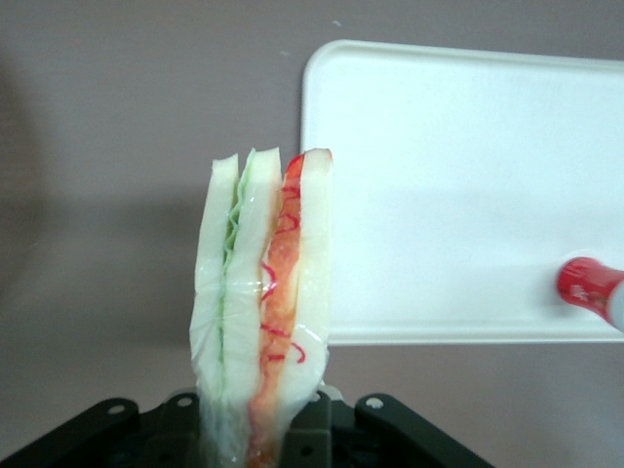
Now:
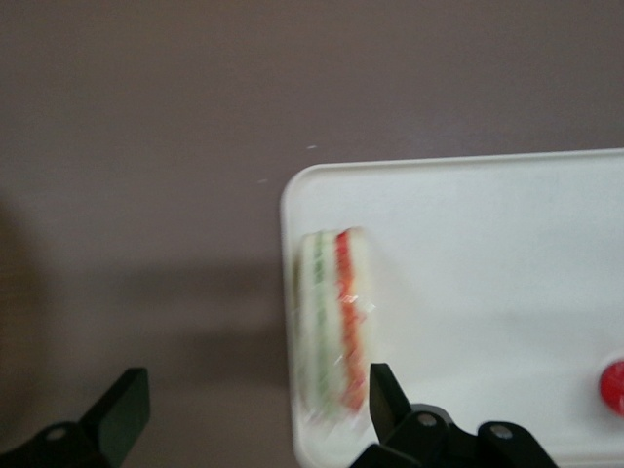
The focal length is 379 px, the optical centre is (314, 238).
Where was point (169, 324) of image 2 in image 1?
[177, 191]
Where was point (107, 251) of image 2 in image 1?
[114, 109]
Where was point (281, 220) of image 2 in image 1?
[299, 96]
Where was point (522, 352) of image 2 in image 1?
[501, 244]
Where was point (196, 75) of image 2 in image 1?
out of view
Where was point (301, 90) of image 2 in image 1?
out of view
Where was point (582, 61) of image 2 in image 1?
out of view
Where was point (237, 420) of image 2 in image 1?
hidden
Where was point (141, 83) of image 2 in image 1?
out of view
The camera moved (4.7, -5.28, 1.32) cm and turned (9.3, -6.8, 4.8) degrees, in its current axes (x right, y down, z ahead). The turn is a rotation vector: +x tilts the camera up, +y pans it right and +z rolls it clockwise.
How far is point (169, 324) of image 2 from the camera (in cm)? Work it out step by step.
In image 1: (177, 191)
Lens distortion: small
Corrected for the turn = (177, 191) rotated by (-9.3, 6.8, -4.8) degrees = (226, 263)
Disparity in y = 263 - 324 = -61 px
Pixels from centre = 263 - 238 = 25 px
Depth = (focal length × move down - pixels from centre × move ahead) / disparity = (379 × (-5.28) - 25 × 1.32) / (-61) = (-2001.12 - 33) / (-61) = -2034.12 / (-61) = 33.3 cm
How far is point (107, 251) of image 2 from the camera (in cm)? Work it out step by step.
In image 1: (114, 109)
Lens distortion: small
Corrected for the turn = (114, 109) rotated by (-9.3, 6.8, -4.8) degrees = (168, 193)
Disparity in x = 168 - 107 = 61 px
Pixels from centre = 168 - 314 = -146 px
Depth = (focal length × move right - pixels from centre × move ahead) / disparity = (379 × 4.7 - (-146) × 1.32) / 61 = (1781.3 - (-192.72)) / 61 = 1974.02 / 61 = 32.4 cm
